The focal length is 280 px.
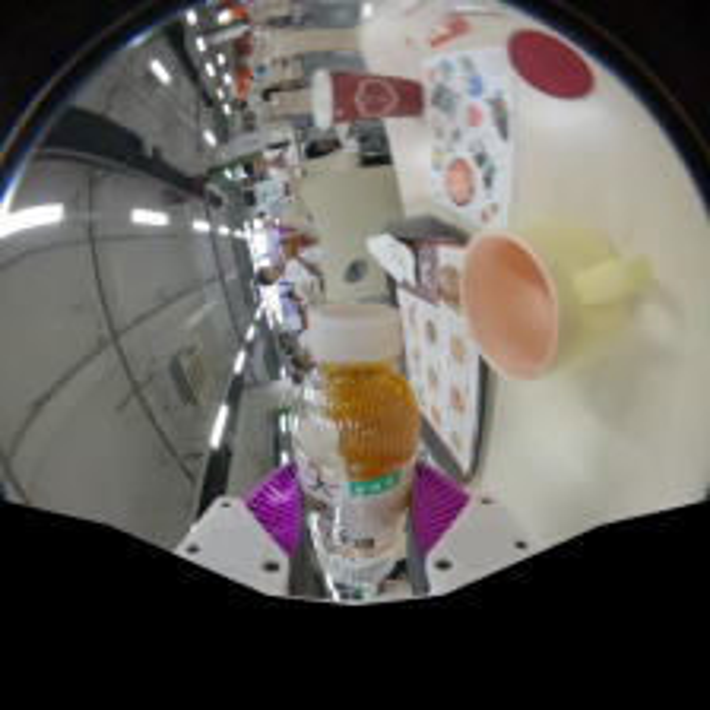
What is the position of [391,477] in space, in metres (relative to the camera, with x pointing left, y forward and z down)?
(-0.013, 0.094, 0.045)

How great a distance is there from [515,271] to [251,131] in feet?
24.816

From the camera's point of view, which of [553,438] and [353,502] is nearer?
[353,502]

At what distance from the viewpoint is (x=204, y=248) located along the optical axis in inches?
247.16

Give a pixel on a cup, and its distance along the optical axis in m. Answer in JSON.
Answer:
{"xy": [508, 296], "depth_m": 0.167}

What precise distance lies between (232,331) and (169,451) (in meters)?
4.410

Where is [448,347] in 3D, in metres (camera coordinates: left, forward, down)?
(-0.133, 0.382, -0.010)

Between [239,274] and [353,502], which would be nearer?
[353,502]

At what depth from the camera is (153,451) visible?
3309 millimetres

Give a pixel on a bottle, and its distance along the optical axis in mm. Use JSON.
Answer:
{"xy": [362, 429], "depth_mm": 90}

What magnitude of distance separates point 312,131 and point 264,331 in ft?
20.910

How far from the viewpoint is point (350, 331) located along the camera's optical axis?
0.088 metres

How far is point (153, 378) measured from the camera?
377.2 centimetres

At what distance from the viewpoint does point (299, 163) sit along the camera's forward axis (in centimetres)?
131.2

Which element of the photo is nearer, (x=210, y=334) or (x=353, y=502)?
(x=353, y=502)

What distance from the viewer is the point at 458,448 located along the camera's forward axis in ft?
1.410

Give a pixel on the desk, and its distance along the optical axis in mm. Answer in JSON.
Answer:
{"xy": [587, 413], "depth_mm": 158}

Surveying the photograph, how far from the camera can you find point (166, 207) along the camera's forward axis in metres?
4.488

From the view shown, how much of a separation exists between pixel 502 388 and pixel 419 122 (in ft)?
1.141

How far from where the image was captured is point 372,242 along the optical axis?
0.465m
